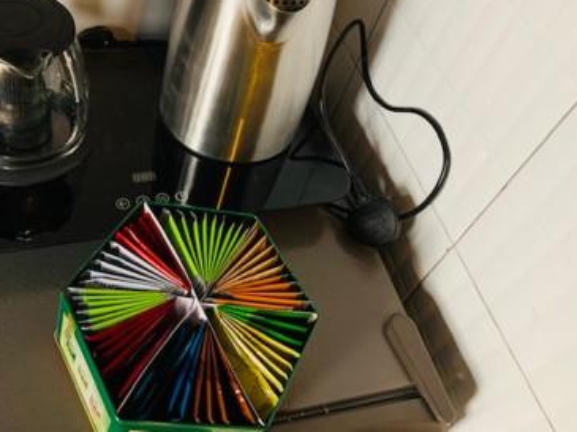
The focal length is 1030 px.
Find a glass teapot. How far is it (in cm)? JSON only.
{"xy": [15, 84], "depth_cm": 88.7}
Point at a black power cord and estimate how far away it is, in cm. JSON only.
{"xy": [361, 200], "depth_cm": 97.4}
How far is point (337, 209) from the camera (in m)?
0.970
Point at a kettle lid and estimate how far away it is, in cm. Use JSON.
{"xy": [11, 19], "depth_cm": 83.4}
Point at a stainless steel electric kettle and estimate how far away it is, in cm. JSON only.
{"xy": [252, 27], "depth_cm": 83.9}
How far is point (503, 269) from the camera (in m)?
0.841
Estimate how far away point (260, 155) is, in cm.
95.3
